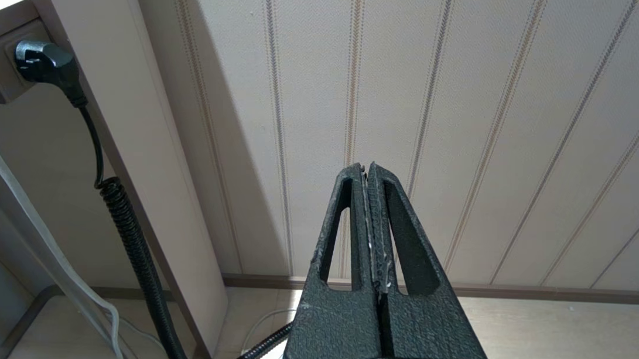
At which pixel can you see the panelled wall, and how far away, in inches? (x=482, y=95), 21.0 inches
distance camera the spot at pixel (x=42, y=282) about 37.5 inches
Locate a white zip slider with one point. no white zip slider visible
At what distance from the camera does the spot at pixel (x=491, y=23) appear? about 18.6 inches
